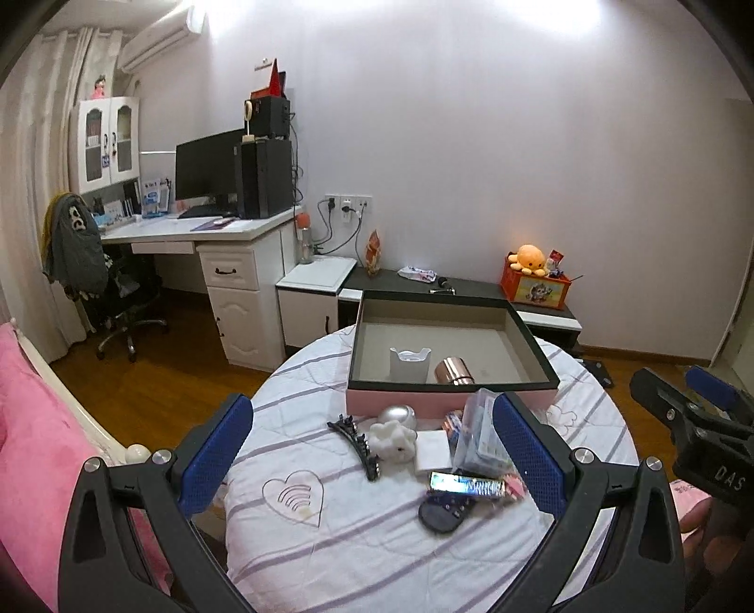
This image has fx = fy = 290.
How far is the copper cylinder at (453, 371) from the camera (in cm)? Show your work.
Physical span ≈ 4.7 cm
Edge pixels: (434, 371), (469, 371)
Span in the image = 469 − 434 = 35 px
Depth = focal length × physical span / span in the image = 290 × 4.7 / 35 = 38.9 cm
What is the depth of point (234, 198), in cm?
140.6
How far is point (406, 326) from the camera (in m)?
0.525
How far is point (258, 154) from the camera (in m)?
1.068
